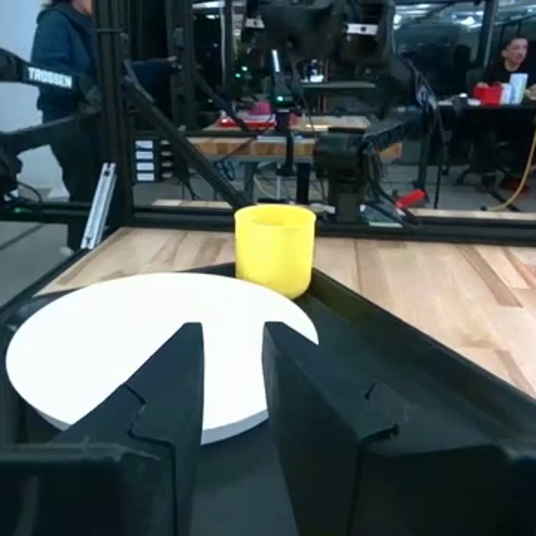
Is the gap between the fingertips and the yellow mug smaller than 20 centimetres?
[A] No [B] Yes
[A]
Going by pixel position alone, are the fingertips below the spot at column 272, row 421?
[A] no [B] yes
[A]
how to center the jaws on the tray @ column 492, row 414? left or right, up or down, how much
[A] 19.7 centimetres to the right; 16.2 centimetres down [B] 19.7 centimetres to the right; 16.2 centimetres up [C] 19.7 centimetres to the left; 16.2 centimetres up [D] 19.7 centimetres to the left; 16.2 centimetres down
[A]
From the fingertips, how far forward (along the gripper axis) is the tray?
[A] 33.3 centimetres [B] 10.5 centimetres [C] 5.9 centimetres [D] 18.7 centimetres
[D]
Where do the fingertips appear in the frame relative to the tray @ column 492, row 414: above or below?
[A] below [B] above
[B]
